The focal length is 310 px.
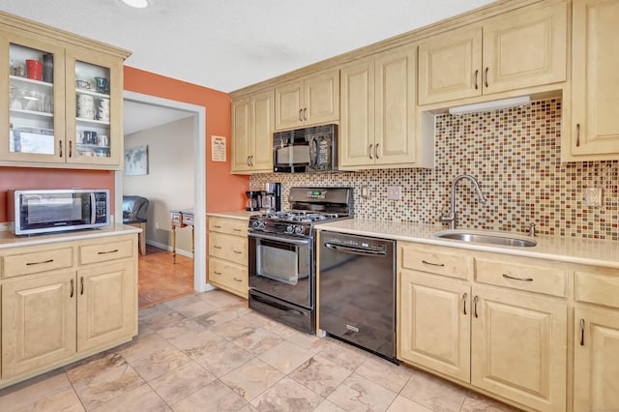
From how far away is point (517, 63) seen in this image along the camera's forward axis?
73.9 inches

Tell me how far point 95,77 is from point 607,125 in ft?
11.1

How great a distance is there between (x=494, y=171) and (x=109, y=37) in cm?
301

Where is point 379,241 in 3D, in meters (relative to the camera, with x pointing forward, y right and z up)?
(2.12, 0.47, -0.24)

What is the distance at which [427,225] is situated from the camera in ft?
8.22

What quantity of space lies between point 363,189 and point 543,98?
4.82 feet

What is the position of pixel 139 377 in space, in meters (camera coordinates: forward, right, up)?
(1.99, -1.08, -1.09)

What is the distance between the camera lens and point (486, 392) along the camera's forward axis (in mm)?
1764

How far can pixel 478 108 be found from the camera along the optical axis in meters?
2.14

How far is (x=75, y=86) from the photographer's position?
2.33 m

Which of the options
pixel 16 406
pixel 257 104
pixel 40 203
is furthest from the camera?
pixel 257 104

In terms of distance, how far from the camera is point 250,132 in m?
3.54

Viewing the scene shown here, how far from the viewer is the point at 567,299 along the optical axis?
150cm

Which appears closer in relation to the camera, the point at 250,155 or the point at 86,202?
the point at 86,202

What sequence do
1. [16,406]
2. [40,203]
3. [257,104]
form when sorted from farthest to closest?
1. [257,104]
2. [40,203]
3. [16,406]

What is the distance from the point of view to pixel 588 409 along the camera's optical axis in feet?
4.83

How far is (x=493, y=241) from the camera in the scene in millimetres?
2174

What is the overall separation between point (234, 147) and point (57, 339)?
8.04 ft

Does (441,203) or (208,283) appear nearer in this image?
(441,203)

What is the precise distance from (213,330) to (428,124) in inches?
95.1

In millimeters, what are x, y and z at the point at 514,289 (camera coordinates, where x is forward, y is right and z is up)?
(1644, 1071, -438)

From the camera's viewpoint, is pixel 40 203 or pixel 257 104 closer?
pixel 40 203

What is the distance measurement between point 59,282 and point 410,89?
8.98 ft
